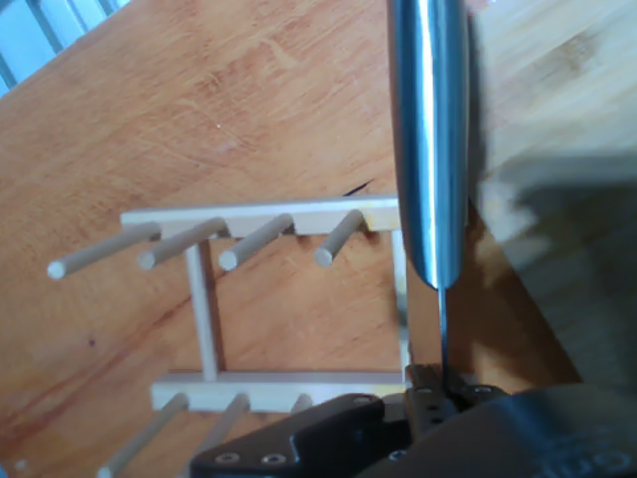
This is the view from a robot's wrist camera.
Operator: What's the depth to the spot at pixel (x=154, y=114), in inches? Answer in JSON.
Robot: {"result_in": 15.2}
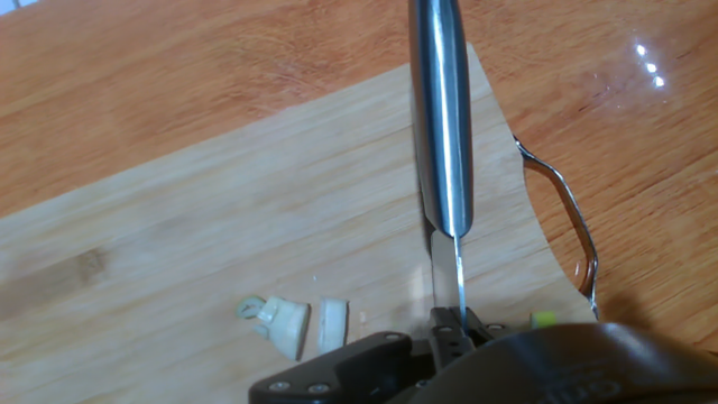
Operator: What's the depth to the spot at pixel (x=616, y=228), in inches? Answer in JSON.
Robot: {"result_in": 12.1}
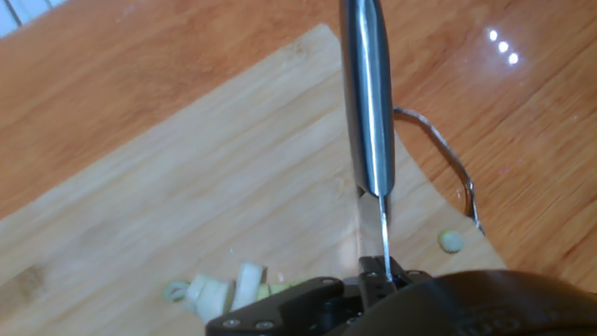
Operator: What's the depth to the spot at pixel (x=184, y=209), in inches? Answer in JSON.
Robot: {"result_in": 10.9}
